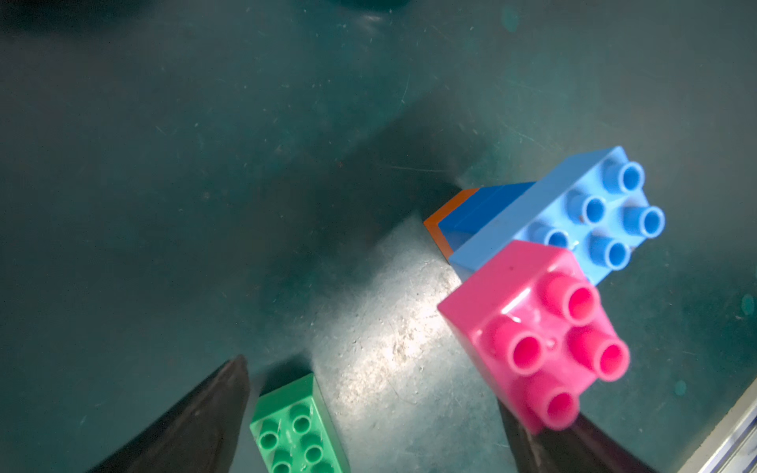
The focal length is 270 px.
**Question:** Which is further off, the glossy pink brick at (524,314) or the long green brick at (293,427)? Reply in plain English.
**Answer:** Given the glossy pink brick at (524,314) and the long green brick at (293,427), the farther one from the lens is the long green brick.

**Question:** width check, the glossy pink brick at (524,314) vs 60 millimetres: is it wider
Answer yes or no.
**Answer:** no

**Question:** Please determine how far apart the long green brick at (293,427) and the glossy pink brick at (524,314) are. Reply in plain English.
**Answer:** Straight-line distance, the long green brick at (293,427) to the glossy pink brick at (524,314): 118 millimetres.

